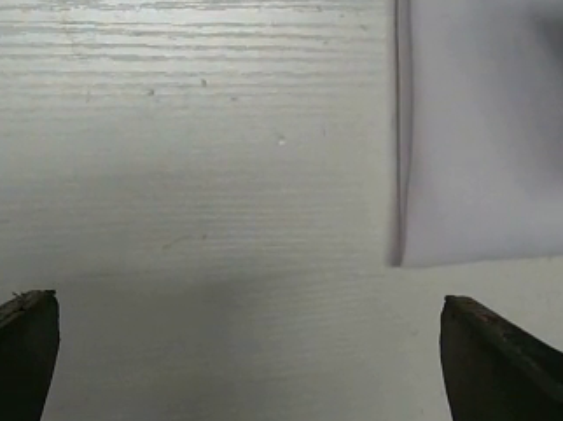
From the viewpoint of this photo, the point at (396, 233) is 26.7 centimetres away.
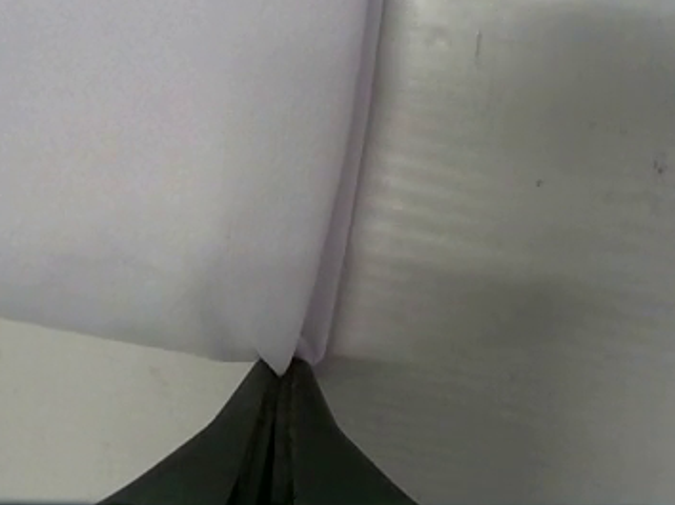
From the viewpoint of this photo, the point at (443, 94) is 12.7 centimetres away.
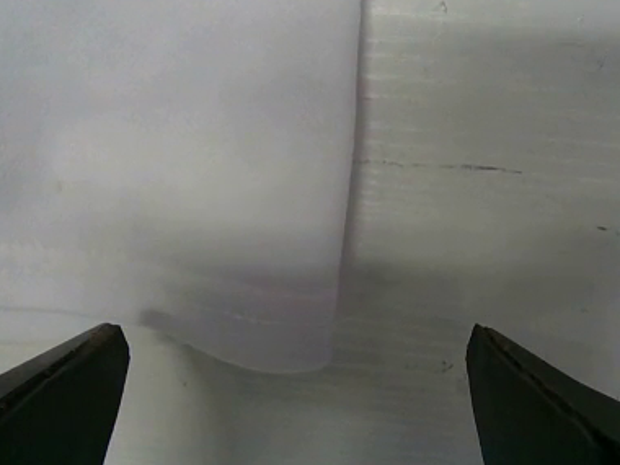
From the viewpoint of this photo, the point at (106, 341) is 13.5 centimetres away.
